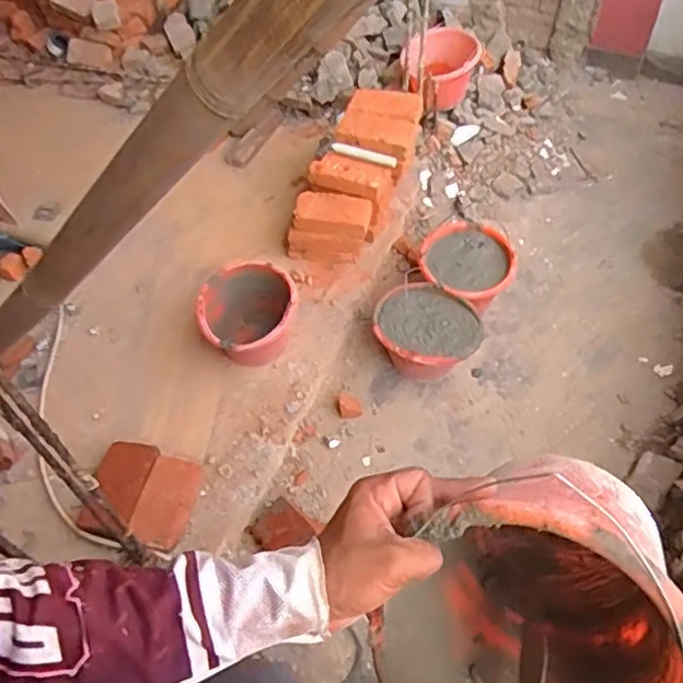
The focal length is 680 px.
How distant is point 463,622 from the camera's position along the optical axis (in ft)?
1.918

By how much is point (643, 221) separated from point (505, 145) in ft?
1.705

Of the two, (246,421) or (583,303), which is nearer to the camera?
(246,421)

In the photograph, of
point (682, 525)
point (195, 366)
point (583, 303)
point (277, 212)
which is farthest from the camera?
point (277, 212)

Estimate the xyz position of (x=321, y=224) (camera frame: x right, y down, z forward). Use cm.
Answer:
(-5.6, -32.2, 186.6)

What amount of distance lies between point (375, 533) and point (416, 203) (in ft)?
6.023

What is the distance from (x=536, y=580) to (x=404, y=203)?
1650 millimetres

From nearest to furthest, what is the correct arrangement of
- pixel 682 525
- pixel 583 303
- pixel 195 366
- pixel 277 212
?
pixel 682 525 → pixel 195 366 → pixel 583 303 → pixel 277 212

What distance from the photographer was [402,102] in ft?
6.202

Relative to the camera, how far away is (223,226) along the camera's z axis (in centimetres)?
209.7

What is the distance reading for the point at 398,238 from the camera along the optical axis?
2080mm

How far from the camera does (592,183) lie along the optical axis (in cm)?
220.7

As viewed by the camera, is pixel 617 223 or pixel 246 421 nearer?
pixel 246 421

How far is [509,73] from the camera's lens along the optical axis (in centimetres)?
252.5

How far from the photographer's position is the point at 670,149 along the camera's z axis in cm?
231.9

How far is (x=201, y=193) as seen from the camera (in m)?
2.127

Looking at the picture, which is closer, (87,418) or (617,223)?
(87,418)

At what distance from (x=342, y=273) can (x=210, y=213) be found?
19.79 inches

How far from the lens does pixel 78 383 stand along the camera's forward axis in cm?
174.4

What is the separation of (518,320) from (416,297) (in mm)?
348

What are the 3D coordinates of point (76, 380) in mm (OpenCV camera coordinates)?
(-689, 101, 1752)

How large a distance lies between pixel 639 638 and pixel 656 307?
1.529 meters

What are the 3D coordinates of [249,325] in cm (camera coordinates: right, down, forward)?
(-23.9, -4.1, 174.2)
